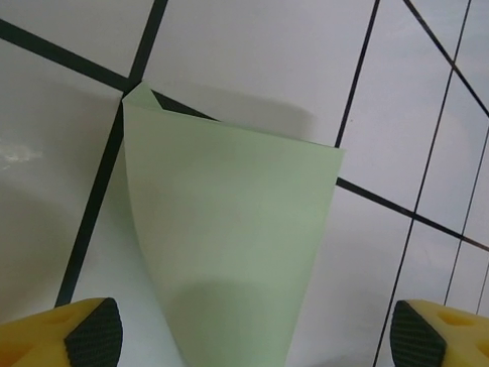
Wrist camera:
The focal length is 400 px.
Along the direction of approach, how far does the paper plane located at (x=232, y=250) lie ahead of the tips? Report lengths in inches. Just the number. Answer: 1.6
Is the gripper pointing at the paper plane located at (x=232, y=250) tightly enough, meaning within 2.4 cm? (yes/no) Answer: Yes
